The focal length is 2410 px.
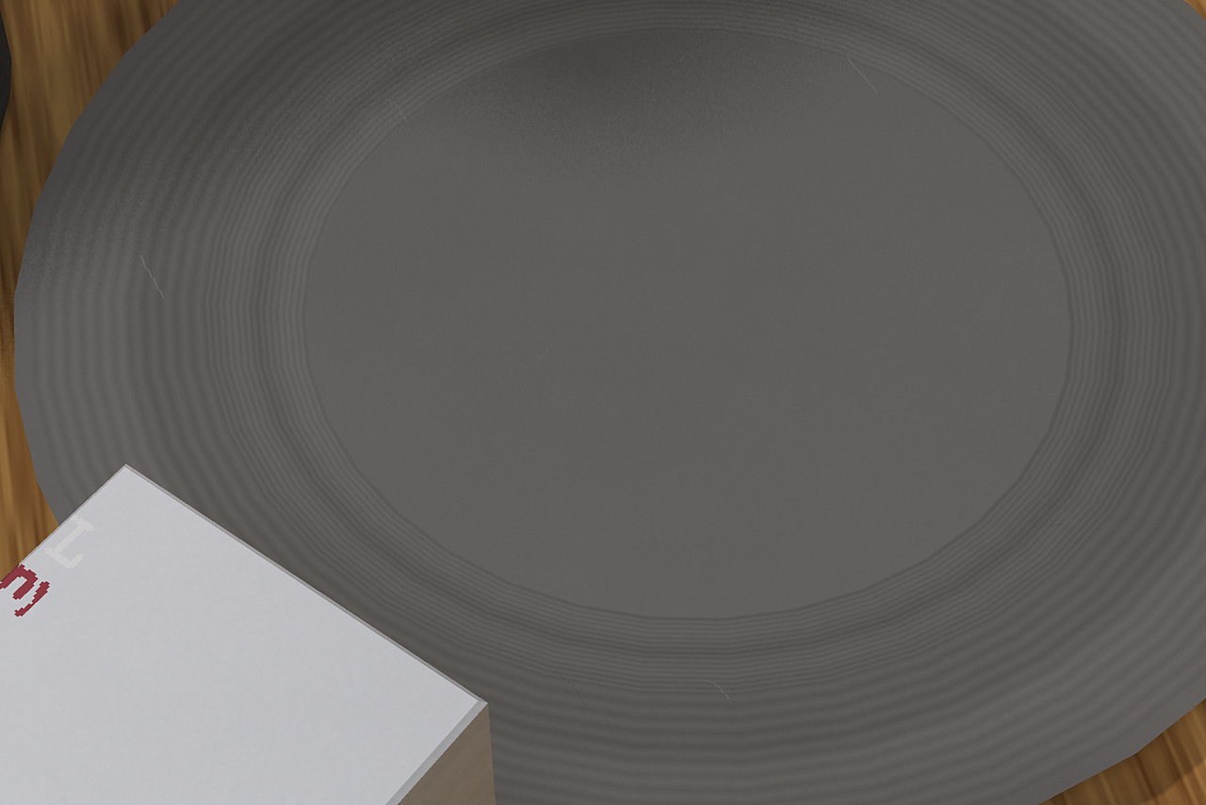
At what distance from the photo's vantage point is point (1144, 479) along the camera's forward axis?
17.53 inches

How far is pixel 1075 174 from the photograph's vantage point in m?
0.496

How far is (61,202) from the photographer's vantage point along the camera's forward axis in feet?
1.583

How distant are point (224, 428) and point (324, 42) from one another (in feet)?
0.339

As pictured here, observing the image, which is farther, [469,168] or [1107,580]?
[469,168]

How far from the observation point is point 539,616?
17.01 inches

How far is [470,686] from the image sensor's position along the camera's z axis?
418 millimetres

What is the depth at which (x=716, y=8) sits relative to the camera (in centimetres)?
52.8

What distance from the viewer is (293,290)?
1.575ft

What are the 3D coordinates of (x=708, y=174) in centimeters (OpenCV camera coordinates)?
(2.2, -4.7, 50.1)

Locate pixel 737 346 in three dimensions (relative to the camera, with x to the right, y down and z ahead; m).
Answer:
(0.026, -0.011, 0.473)

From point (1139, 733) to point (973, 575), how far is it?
1.75 inches

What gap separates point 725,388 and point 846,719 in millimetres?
80

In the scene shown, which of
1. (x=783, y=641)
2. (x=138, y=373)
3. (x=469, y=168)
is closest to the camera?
(x=783, y=641)

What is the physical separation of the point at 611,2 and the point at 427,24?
0.041 meters

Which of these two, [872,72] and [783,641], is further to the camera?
[872,72]

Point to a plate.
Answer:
[673,367]

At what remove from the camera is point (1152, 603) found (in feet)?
1.399
